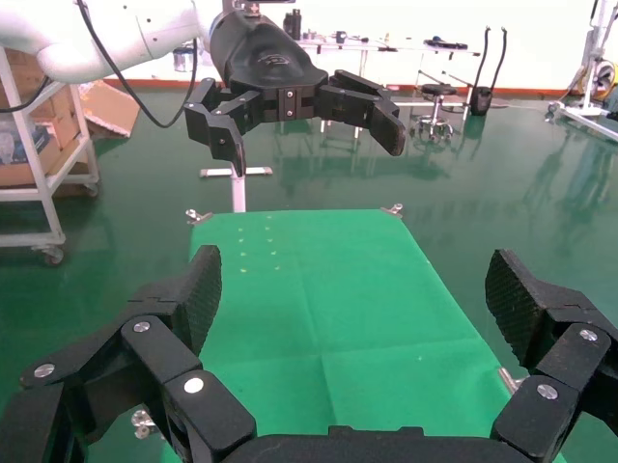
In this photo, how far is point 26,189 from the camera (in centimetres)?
211.8

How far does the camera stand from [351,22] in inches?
170.82

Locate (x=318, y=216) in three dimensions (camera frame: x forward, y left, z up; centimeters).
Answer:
(130.5, -3.0, 4.6)

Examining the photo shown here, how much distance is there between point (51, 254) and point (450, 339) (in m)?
2.090

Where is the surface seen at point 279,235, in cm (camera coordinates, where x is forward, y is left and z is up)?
(121.6, 8.3, -1.3)

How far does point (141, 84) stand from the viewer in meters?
4.277

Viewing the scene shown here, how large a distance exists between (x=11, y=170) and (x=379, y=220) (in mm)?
1870

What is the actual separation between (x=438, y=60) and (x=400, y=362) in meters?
4.454

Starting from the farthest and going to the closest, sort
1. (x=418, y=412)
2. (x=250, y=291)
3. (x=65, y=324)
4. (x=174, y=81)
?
(x=174, y=81)
(x=65, y=324)
(x=250, y=291)
(x=418, y=412)

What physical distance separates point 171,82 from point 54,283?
280.7 centimetres

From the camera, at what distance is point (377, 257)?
1115 mm

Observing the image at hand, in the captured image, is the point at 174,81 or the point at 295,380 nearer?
the point at 295,380

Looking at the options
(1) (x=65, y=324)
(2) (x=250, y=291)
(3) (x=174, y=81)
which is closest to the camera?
(2) (x=250, y=291)

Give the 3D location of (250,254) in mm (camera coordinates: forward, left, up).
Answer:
(1139, 155, -61)

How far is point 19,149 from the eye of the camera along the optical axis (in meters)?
2.085

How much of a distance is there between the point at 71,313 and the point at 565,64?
5617 mm

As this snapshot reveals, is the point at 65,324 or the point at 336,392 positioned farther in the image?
the point at 65,324

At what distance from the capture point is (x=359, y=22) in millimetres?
4350

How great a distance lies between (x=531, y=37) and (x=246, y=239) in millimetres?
4931

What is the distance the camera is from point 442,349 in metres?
0.835

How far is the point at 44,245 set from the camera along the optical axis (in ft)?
7.259

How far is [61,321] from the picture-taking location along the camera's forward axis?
1.860m

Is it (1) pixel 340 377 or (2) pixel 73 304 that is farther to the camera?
(2) pixel 73 304
